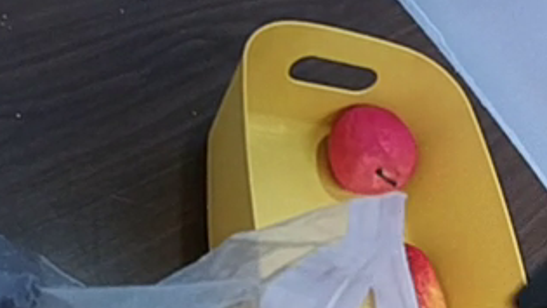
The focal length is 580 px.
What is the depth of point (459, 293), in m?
0.457
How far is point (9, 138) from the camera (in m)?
0.404
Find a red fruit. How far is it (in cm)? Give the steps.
Position in the image: (370, 147)
Edges: (327, 150), (417, 150)
Span in pixels = 417 - 327 = 90 px
True span ≈ 7.9 cm
Depth = focal length * true span / span in pixels = 580 * 7.9 / 90 = 50.9 cm
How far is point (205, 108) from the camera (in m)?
0.501
